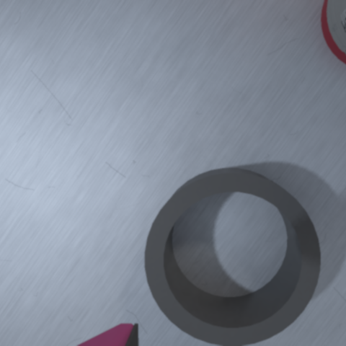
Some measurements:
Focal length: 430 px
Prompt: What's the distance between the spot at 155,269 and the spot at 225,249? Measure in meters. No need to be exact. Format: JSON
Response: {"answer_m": 0.06}

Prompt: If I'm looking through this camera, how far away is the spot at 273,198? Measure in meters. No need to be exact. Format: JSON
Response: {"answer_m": 0.23}

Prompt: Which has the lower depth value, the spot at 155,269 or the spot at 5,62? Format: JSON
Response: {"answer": "spot at 155,269"}

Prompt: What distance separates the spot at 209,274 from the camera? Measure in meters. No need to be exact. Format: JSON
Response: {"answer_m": 0.28}

